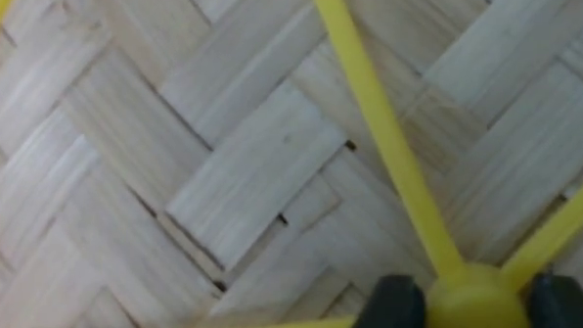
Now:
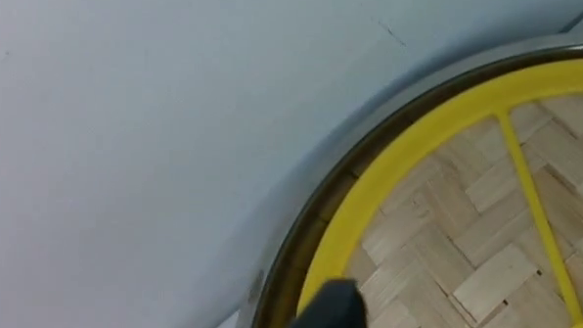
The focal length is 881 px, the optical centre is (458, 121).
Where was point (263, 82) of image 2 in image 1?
out of view
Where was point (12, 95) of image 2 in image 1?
out of view
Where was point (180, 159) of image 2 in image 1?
out of view
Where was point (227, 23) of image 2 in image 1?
out of view
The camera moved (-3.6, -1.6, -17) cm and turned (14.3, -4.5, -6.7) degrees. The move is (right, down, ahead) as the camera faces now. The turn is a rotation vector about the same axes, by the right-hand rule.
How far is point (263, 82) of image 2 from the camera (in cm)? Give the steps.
In image 1: out of view, so can't triangulate
Depth by eye ~ 30.4 cm
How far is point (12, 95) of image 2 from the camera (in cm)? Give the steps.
In image 1: out of view, so can't triangulate
Depth by eye ~ 23.1 cm
